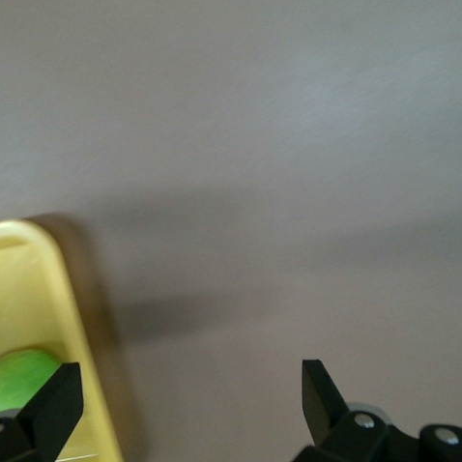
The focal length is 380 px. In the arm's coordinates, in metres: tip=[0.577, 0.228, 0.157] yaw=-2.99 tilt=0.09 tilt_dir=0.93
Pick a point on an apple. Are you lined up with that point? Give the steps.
Apple: at (1, 397)
Where the gripper would land: (214, 267)
Error right in the picture ~ -0.156 m
Error up in the picture ~ -0.081 m
Picture right, in the arm's axes = (cos(yaw), sin(yaw)) = (cos(-2.99), sin(-2.99)) = (-0.989, -0.151)
Picture up, in the arm's axes = (-sin(yaw), cos(yaw)) = (0.151, -0.989)
Move = error right * picture right + error up * picture up = -0.156 * (-0.989, -0.151) + (-0.081) * (0.151, -0.989) = (0.142, 0.104) m
New position = tip + move = (0.577, 0.228) + (0.142, 0.104) = (0.719, 0.332) m
Distance to move = sqrt(0.142**2 + 0.104**2) = 0.176 m
Lined up (within 0.02 m)? 0.176 >= 0.02, so no
